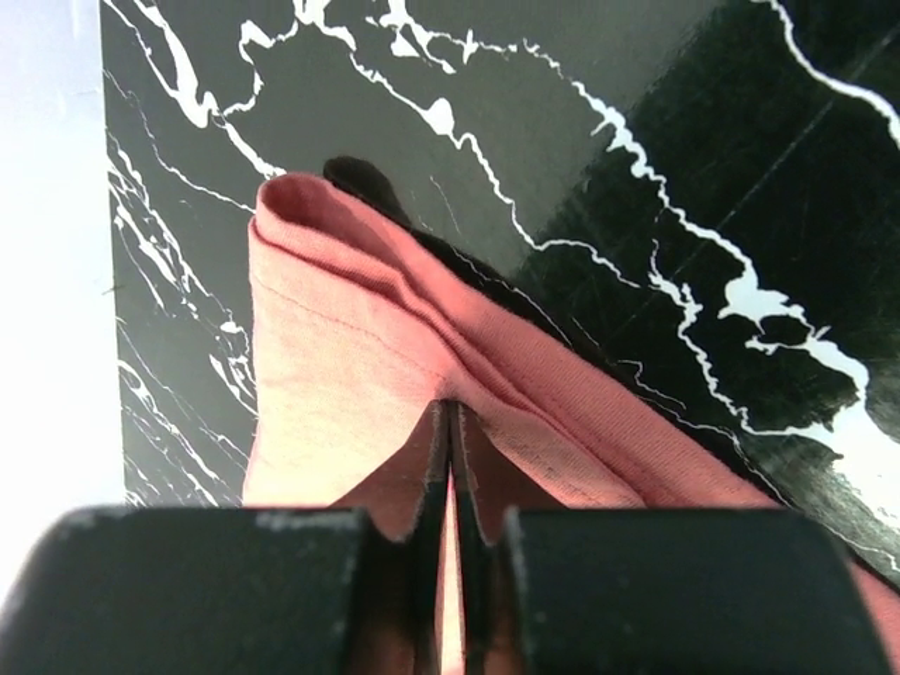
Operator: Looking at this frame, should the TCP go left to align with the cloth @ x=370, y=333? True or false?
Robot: true
